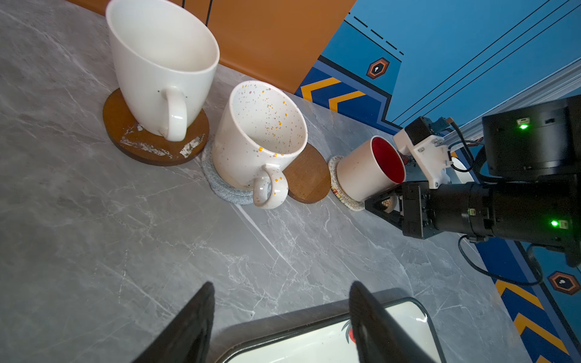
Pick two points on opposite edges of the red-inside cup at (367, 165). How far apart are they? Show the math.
Physical size ≈ 7.8 cm
Edge pixels: (356, 148), (383, 191)
Size in the image = √((383 - 356)² + (191 - 148)²) = 51 px
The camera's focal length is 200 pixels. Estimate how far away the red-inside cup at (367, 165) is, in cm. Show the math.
Depth = focal length · physical size / size in the image = 200 · 7.8 / 51 = 30.6 cm
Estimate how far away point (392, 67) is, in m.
0.441
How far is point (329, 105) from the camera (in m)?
0.511
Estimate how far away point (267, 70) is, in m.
0.410
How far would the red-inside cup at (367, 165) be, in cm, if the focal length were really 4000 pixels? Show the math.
Depth = focal length · physical size / size in the image = 4000 · 7.8 / 51 = 611.8 cm
